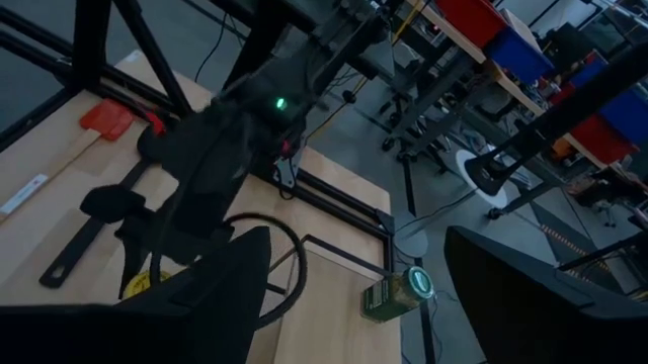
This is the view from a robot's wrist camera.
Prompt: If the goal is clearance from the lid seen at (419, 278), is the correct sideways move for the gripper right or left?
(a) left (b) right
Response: a

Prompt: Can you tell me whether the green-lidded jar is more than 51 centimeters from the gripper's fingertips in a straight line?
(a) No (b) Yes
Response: a

